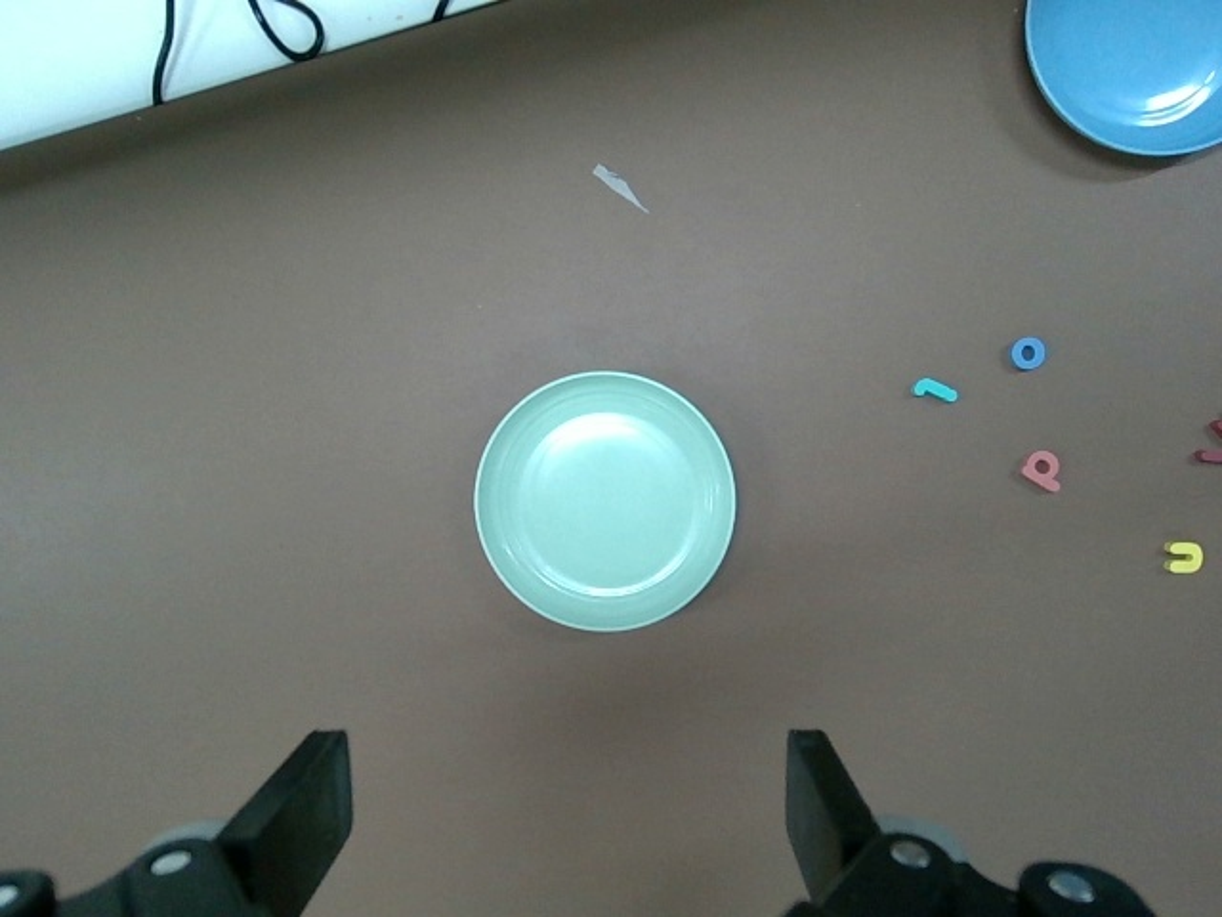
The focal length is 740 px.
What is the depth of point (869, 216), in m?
0.568
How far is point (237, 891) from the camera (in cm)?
9.7
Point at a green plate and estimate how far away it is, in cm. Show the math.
Location: (604, 482)
Edge pixels: (474, 502), (734, 502)
Span in the image = 734 - 474 = 260 px
Physical span ≈ 19.7 cm
Distance = focal length · physical span / span in the image = 740 · 19.7 / 260 = 56.1 cm
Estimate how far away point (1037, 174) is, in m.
0.562
